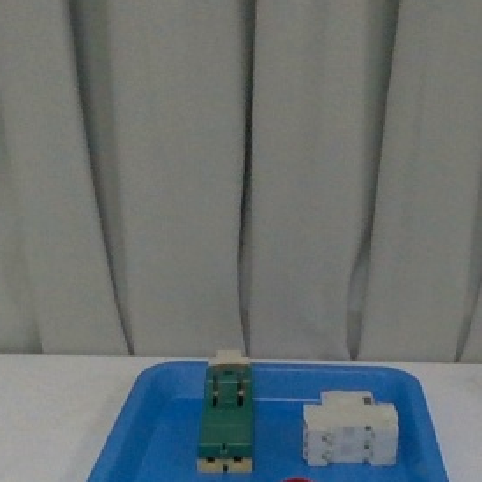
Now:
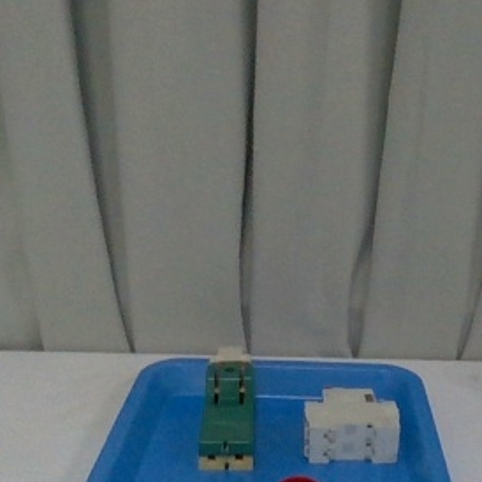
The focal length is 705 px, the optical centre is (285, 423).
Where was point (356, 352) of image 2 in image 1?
[354, 355]
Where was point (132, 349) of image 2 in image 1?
[131, 352]
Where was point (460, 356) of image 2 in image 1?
[458, 358]
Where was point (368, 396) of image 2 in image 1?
[367, 399]
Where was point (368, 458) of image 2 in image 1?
[366, 460]
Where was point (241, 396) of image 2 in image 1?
[240, 399]
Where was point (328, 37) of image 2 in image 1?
[326, 41]
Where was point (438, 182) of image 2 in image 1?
[436, 184]
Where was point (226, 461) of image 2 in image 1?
[224, 464]
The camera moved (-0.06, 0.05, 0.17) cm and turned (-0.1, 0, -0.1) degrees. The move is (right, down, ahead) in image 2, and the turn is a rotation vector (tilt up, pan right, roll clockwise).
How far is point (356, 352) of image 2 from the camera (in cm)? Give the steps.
In image 1: (354, 355)
Lens distortion: small
Corrected for the turn = (354, 355) rotated by (0.1, 0, 0.1) degrees = (354, 354)
Shift in x = 354 - 356 = -2 px, too small to triangulate
Estimated depth ~ 74.3 cm
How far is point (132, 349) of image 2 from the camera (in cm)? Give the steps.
In image 1: (131, 352)
Lens distortion: small
Corrected for the turn = (131, 352) rotated by (0.1, 0, 0.1) degrees = (131, 350)
Shift in x = 131 - 132 = -1 px, too small to triangulate
Estimated depth ~ 74.2 cm
